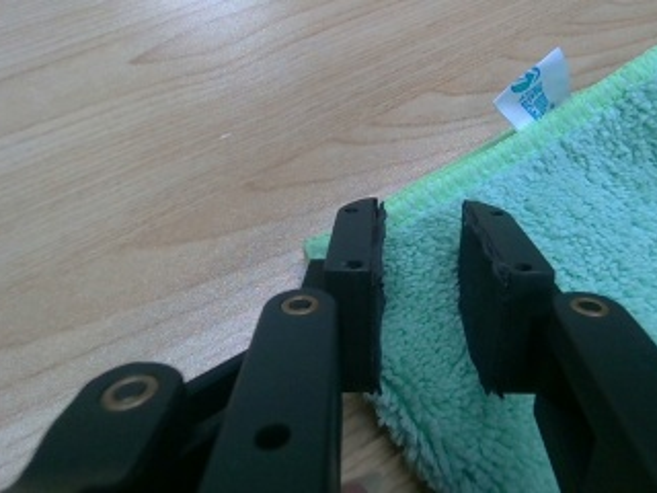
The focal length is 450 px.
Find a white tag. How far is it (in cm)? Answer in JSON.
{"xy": [538, 91], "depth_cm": 11.7}
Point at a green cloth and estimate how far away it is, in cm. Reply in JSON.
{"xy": [641, 181], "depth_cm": 11.3}
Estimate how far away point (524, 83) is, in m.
0.117
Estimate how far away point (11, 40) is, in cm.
12.7
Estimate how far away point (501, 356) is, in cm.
7.5
